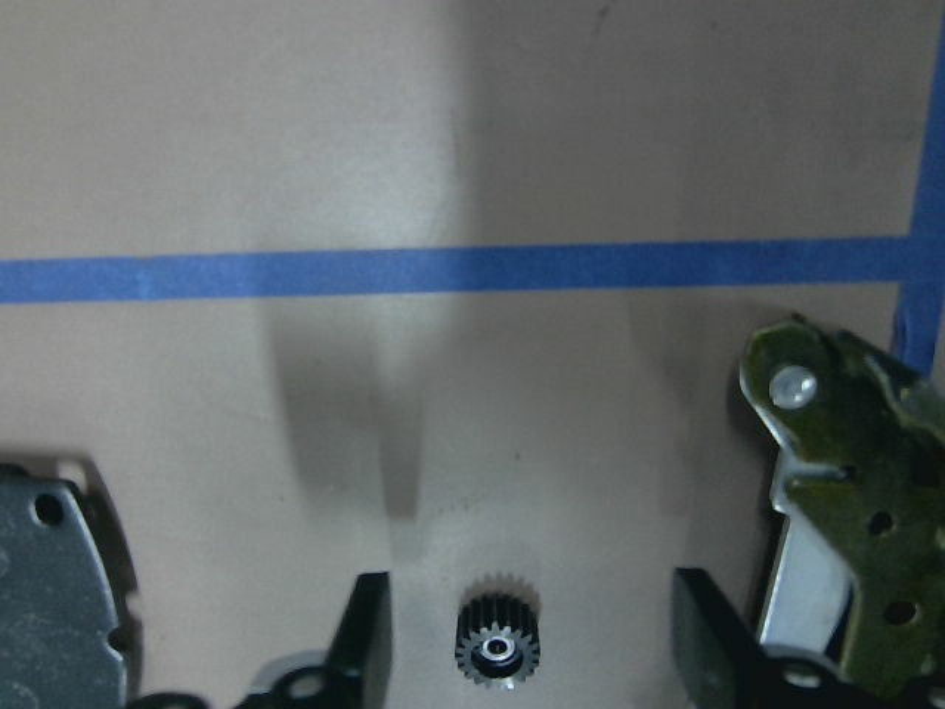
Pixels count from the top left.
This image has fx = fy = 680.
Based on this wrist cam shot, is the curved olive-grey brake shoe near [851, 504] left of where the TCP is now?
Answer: no
